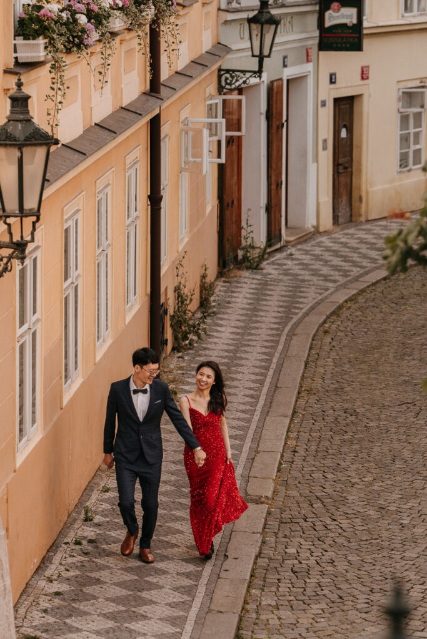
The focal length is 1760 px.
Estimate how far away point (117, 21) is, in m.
14.670
